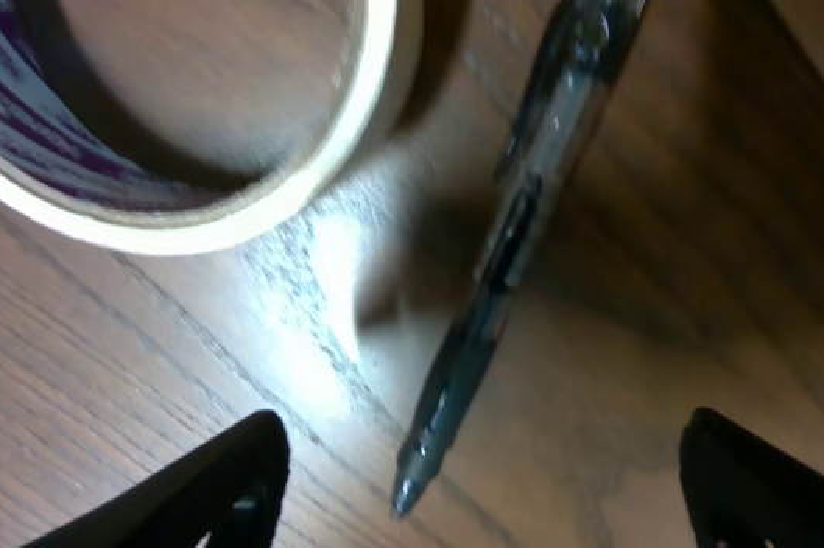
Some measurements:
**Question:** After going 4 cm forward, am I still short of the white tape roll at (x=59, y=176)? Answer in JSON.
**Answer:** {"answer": false}

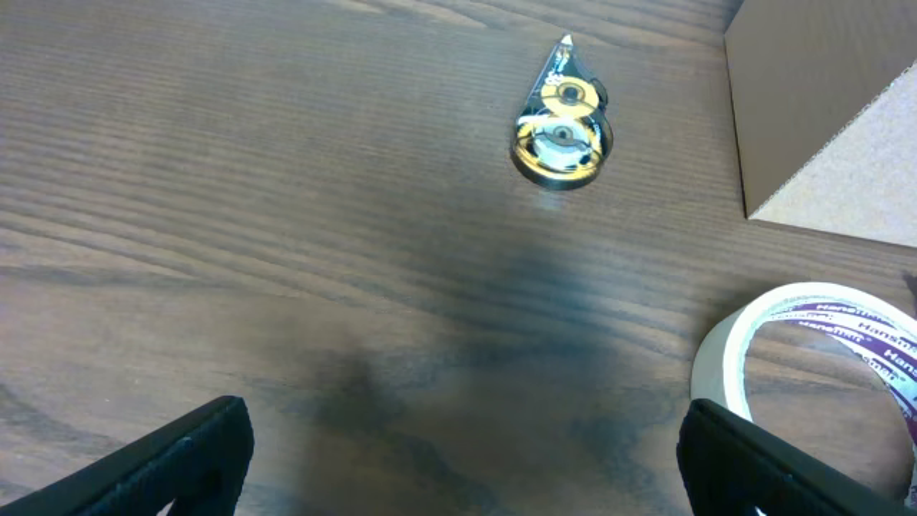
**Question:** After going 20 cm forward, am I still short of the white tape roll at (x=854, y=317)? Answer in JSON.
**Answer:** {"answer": false}

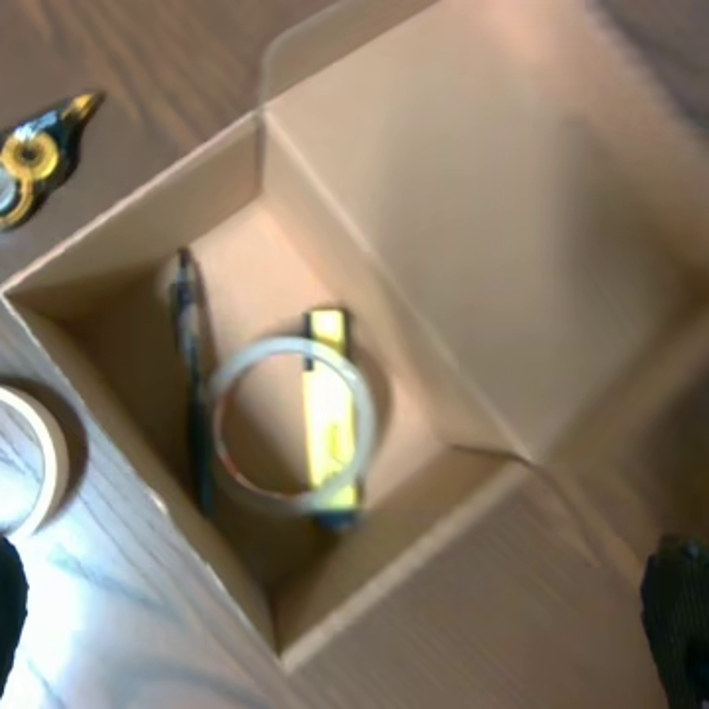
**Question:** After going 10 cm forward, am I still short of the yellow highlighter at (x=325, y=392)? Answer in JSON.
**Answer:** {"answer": true}

